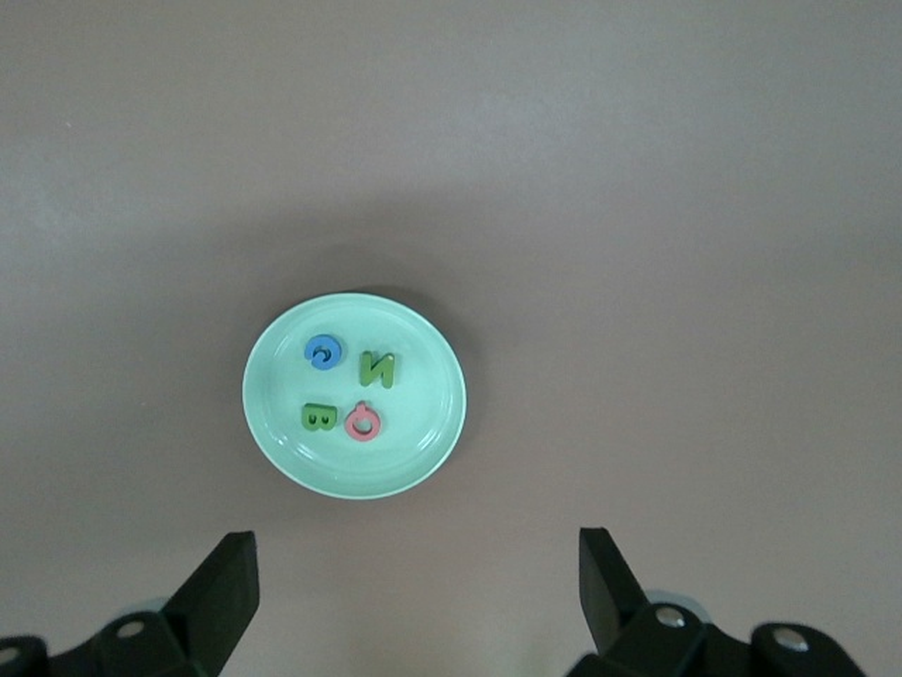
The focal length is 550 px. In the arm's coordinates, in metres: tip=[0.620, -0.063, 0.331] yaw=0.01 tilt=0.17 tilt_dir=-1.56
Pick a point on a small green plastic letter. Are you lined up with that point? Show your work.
Small green plastic letter: pixel (384, 367)
Where the gripper would land: (438, 302)
Gap right in the picture: about -0.050 m
Gap up in the picture: about -0.058 m
Picture right, in the arm's axes = (cos(yaw), sin(yaw)) = (cos(0.01), sin(0.01)) = (1.000, 0.010)
Picture up, in the arm's axes = (-sin(yaw), cos(yaw)) = (-0.010, 1.000)
Move = gap right * picture right + gap up * picture up = -0.050 * (1.000, 0.010) + (-0.058) * (-0.010, 1.000) = (-0.049, -0.059) m
New position = tip + move = (0.620, -0.063) + (-0.049, -0.059) = (0.571, -0.122) m
Distance to move = sqrt((-0.049)^2 + (-0.059)^2) = 0.077 m
Lined up (within 0.02 m)? 0.077 >= 0.02, so no
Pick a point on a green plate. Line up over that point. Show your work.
Green plate: pixel (355, 391)
Where the gripper would land: (438, 302)
Gap right in the picture: about -0.077 m
Gap up in the picture: about -0.082 m
Picture right, in the arm's axes = (cos(yaw), sin(yaw)) = (cos(0.01), sin(0.01)) = (1.000, 0.010)
Picture up, in the arm's axes = (-sin(yaw), cos(yaw)) = (-0.010, 1.000)
Move = gap right * picture right + gap up * picture up = -0.077 * (1.000, 0.010) + (-0.082) * (-0.010, 1.000) = (-0.076, -0.083) m
New position = tip + move = (0.620, -0.063) + (-0.076, -0.083) = (0.544, -0.146) m
Distance to move = sqrt((-0.076)^2 + (-0.083)^2) = 0.113 m
Already lined up (within 0.02 m)? 0.113 >= 0.02, so no
